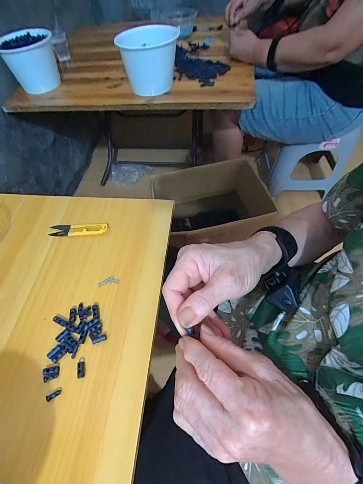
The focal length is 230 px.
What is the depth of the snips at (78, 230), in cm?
39.7
